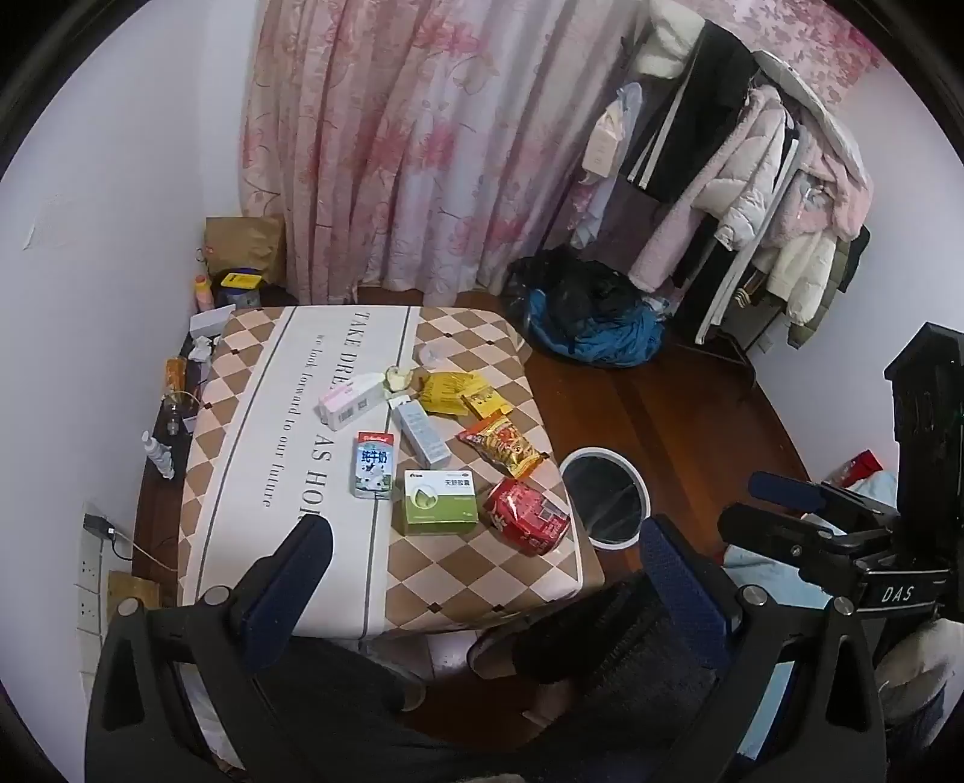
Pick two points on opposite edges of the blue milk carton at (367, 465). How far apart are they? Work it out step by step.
Physical span ≈ 5.3 cm
Edge pixels: (352, 464), (393, 467)
Span in pixels = √((393 − 352)² + (467 − 464)²) = 41 px
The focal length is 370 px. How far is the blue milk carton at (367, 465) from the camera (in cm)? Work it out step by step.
Depth = focal length × physical span ÷ span in pixels = 370 × 5.3 ÷ 41 = 47.8 cm
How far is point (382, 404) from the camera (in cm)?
55.8
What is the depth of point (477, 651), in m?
0.703
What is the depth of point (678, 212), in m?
0.972
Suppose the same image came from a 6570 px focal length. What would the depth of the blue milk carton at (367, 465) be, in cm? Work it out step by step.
Depth = focal length × physical span ÷ span in pixels = 6570 × 5.3 ÷ 41 = 849.3 cm
